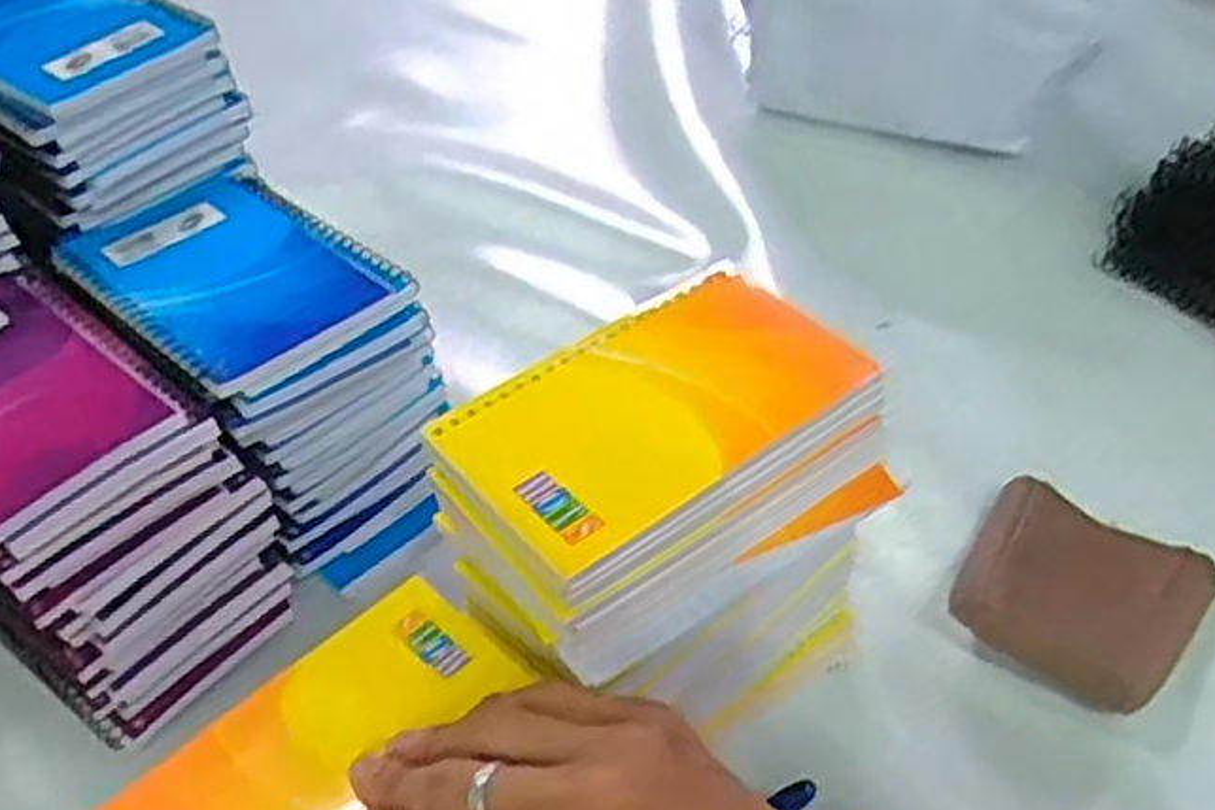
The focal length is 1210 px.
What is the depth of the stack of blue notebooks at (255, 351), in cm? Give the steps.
Endpoints: (166, 201), (431, 529)
Actual size ≈ 18.7 cm
Apparent size = √((431 - 166)² + (529 - 201)²) = 422 px
Depth = focal length · actual size / apparent size = 1210 · 18.7 / 422 = 53.6 cm
